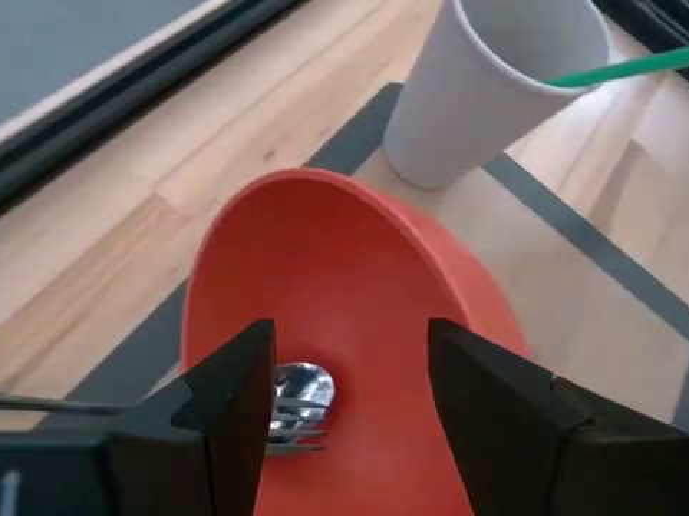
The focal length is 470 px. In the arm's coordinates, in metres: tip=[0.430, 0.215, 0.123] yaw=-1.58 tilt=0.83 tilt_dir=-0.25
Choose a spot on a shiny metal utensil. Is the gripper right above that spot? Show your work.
Shiny metal utensil: at (302, 390)
Where the gripper would land: (280, 404)
Offset right in the picture ≈ 0.009 m
Offset up in the picture ≈ 0.006 m
Picture right, in the arm's axes = (cos(yaw), sin(yaw)) = (cos(-1.58), sin(-1.58)) = (-0.009, -1.000)
Picture up, in the arm's axes = (-sin(yaw), cos(yaw)) = (1.000, -0.009)
Move = offset right · picture right + offset up · picture up = 0.009 · (-0.009, -1.000) + 0.006 · (1.000, -0.009) = (0.006, -0.009) m
Target = tip + move = (0.430, 0.215) + (0.006, -0.009) = (0.436, 0.206) m
Length of the move = √(0.006² + (-0.009)²) = 0.011 m
Lined up (within 0.02 m)? 0.011 < 0.02, so yes
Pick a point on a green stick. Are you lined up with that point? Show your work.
Green stick: at (653, 60)
Where the gripper would land: (280, 404)
Offset right in the picture ≈ 0.118 m
Offset up in the picture ≈ 0.114 m
Picture right, in the arm's axes = (cos(yaw), sin(yaw)) = (cos(-1.58), sin(-1.58)) = (-0.009, -1.000)
Picture up, in the arm's axes = (-sin(yaw), cos(yaw)) = (1.000, -0.009)
Move = offset right · picture right + offset up · picture up = 0.118 · (-0.009, -1.000) + 0.114 · (1.000, -0.009) = (0.113, -0.119) m
Target = tip + move = (0.430, 0.215) + (0.113, -0.119) = (0.543, 0.096) m
Length of the move = √(0.113² + (-0.119)²) = 0.164 m
Lined up (within 0.02 m)? 0.164 ≥ 0.02, so no
